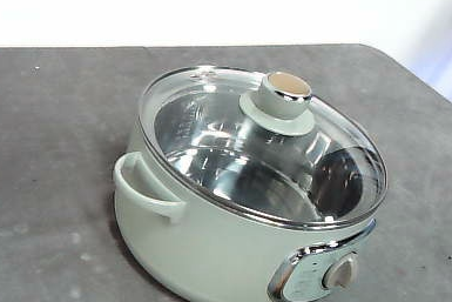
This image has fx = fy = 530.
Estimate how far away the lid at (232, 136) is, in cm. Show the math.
True span: about 23.7 cm
Endpoints: (140, 113), (385, 175)
Span in pixels = sqrt((385 - 140)^2 + (175 - 113)^2) = 253 px
Depth = focal length * true span / span in pixels = 530 * 23.7 / 253 = 49.6 cm
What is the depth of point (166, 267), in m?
0.48
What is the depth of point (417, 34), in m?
1.20
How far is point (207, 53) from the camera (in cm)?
90.6
